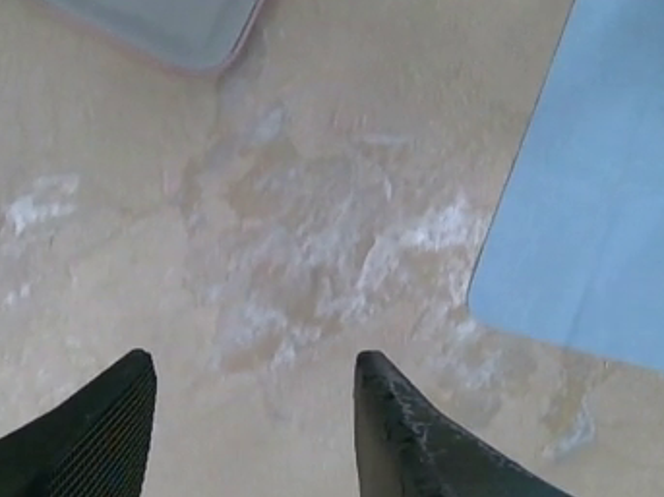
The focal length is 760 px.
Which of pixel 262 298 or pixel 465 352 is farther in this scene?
pixel 465 352

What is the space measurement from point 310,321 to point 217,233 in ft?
0.147

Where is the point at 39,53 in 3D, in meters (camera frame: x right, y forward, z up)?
(-0.086, 0.217, 0.058)

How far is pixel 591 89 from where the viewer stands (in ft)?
0.861

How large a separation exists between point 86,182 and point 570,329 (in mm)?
179

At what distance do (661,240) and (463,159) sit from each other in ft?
0.282

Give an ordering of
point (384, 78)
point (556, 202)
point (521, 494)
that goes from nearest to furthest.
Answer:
point (521, 494), point (384, 78), point (556, 202)

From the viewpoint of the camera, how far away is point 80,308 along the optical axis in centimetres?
23.7

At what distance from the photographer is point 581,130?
0.265 meters

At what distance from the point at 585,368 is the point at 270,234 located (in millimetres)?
133

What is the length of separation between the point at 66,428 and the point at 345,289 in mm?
163

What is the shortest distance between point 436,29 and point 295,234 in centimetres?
8.1

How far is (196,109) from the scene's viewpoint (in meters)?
0.232

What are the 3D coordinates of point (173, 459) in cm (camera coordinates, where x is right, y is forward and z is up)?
(-5.5, 25.6, -7.2)

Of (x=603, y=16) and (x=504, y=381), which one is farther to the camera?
(x=504, y=381)

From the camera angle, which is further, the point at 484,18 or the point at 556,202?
the point at 556,202

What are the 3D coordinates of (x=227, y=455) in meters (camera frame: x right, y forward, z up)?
(-0.037, 0.261, -0.072)

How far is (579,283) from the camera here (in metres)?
0.279

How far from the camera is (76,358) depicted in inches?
9.46

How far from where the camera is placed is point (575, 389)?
29.0cm

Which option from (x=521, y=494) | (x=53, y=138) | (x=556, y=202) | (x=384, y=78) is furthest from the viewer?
(x=556, y=202)

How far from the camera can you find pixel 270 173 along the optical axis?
24.2cm

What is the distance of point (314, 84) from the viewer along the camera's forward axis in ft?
0.784
